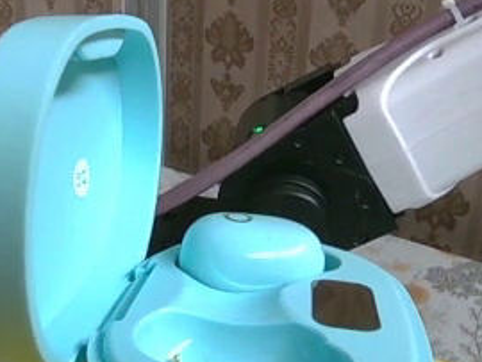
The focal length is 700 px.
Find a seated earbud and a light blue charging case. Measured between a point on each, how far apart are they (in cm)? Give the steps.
Seated earbud: pixel (229, 250), depth ≈ 10.0 cm
Light blue charging case: pixel (257, 357), depth ≈ 8.7 cm
Difference across the image ≈ 1.2 cm
Depth difference = 10.0 - 8.7 = 1.3 cm
Total distance = √(difference across the image² + depth difference²) = √(1.2² + 1.3²) = 1.8 cm
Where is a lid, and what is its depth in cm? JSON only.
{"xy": [54, 179], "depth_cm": 9.4}
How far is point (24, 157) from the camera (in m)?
0.07
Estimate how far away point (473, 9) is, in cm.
27.2
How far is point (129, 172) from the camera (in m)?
0.12
